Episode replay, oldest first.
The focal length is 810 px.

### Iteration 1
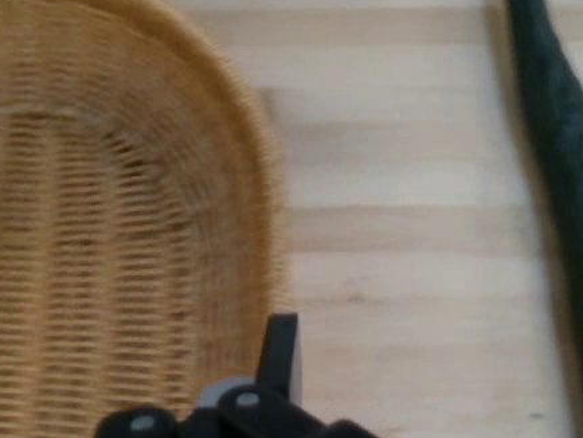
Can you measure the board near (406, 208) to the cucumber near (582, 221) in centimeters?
9 cm.
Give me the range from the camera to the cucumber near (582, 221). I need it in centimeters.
39 cm.

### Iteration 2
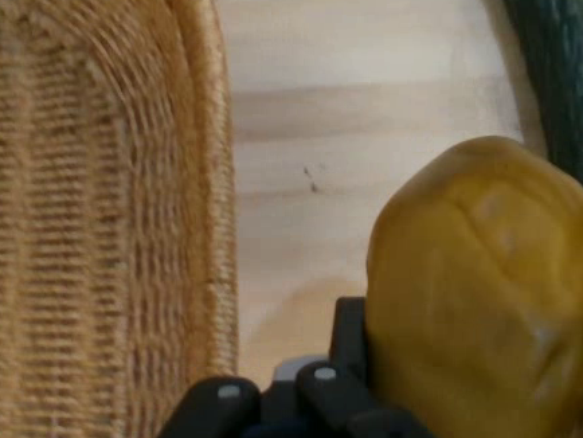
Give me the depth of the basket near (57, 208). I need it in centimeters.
34 cm.
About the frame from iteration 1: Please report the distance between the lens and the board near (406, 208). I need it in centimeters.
42 cm.
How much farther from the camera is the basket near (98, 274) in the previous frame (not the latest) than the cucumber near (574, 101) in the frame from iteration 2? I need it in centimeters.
6 cm.
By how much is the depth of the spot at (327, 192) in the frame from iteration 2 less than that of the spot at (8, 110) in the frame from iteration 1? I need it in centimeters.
6 cm.
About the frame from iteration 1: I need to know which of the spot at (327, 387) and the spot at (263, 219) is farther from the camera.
The spot at (327, 387).
